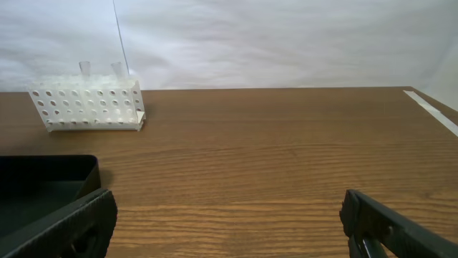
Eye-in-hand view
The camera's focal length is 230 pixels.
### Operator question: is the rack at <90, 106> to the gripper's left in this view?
yes

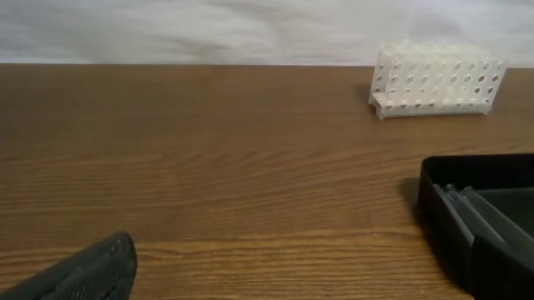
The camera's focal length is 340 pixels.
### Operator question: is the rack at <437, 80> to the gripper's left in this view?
no

